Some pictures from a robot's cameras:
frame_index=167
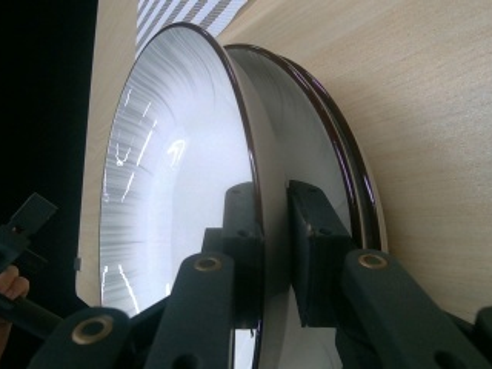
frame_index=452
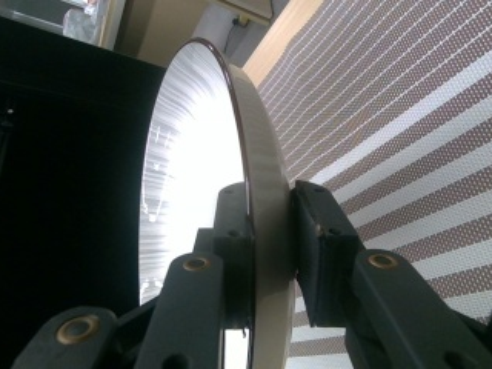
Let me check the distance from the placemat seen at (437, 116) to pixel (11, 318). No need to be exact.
143 cm
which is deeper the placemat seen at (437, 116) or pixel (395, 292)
the placemat seen at (437, 116)
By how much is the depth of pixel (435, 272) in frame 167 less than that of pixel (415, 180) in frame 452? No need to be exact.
10 cm
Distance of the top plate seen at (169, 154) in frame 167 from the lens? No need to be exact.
20 cm
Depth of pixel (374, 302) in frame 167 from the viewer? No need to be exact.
6 cm
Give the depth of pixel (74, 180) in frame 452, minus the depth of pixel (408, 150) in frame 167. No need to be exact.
125 cm
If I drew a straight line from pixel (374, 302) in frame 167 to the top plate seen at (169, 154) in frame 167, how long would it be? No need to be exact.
17 cm
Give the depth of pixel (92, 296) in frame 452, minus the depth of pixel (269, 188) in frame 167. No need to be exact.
121 cm
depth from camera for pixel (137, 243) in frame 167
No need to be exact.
22 cm
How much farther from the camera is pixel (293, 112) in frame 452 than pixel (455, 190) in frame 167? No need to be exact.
23 cm
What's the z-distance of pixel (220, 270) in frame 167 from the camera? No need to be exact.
6 cm
